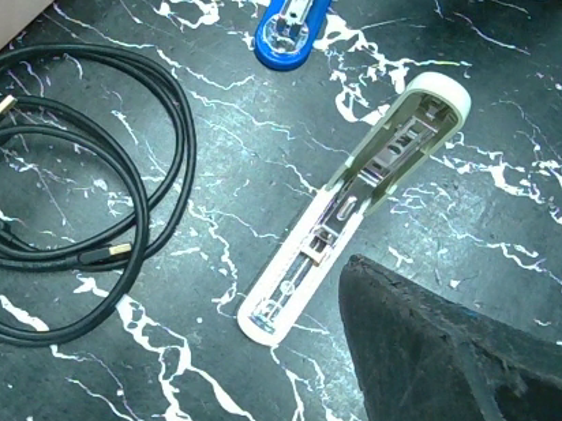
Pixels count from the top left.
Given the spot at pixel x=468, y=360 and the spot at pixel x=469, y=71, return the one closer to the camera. spot at pixel x=468, y=360
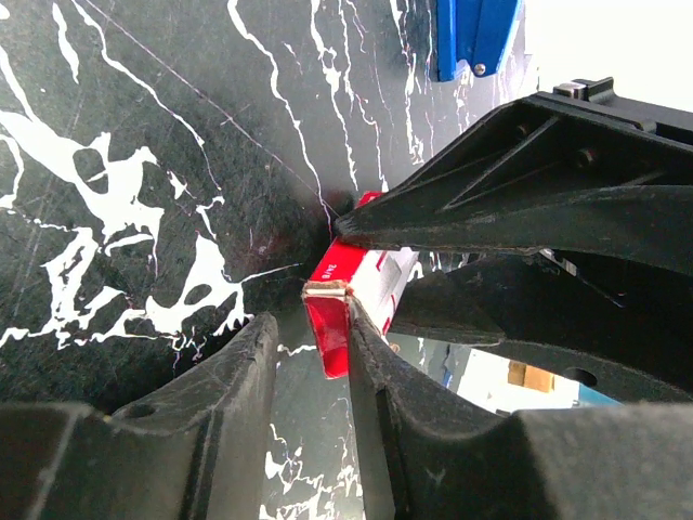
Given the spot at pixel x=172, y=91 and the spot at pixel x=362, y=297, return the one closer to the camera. spot at pixel x=172, y=91
